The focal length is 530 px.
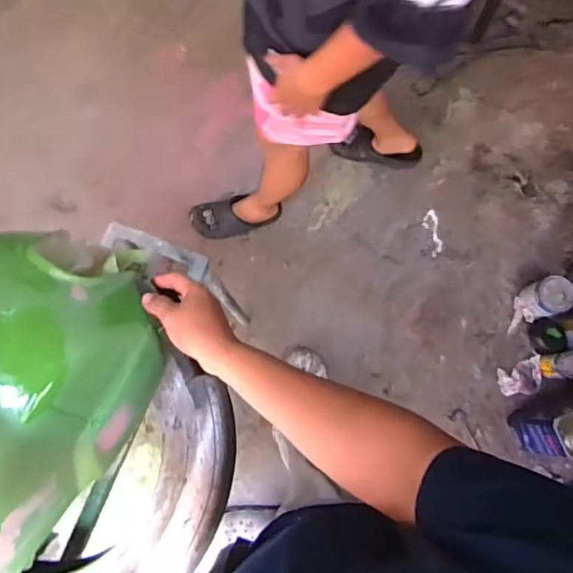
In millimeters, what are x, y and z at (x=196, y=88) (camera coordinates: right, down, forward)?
(-283, -620, 1654)

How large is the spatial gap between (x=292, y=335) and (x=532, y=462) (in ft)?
2.481

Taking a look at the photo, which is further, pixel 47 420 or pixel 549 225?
pixel 549 225

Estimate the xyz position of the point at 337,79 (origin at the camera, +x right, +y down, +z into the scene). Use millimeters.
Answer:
(77, -311, 797)

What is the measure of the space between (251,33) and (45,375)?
2.193 feet

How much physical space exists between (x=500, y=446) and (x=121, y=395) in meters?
1.250

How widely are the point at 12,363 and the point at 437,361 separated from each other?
124.8 cm

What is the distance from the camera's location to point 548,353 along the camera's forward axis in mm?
1522

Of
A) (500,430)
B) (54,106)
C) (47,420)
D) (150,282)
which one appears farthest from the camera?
(54,106)

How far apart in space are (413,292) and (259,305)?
18.34 inches

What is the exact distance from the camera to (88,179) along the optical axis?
5.650 ft

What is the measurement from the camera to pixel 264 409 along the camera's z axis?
1.786 feet

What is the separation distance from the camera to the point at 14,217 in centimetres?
164.6

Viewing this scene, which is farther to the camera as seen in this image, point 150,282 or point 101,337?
point 150,282

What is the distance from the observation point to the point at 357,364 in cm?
154.1

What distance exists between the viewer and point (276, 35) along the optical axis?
875 millimetres

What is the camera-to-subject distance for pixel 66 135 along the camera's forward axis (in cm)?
170.3

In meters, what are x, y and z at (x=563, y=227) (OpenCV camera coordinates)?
(0.843, -0.178, 1.631)

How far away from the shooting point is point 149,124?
1.690 meters

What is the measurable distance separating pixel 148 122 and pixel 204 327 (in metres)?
1.291

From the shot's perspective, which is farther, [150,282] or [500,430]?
[500,430]

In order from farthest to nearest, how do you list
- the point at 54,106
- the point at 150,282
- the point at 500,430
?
1. the point at 54,106
2. the point at 500,430
3. the point at 150,282

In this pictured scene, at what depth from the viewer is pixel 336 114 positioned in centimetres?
94.5
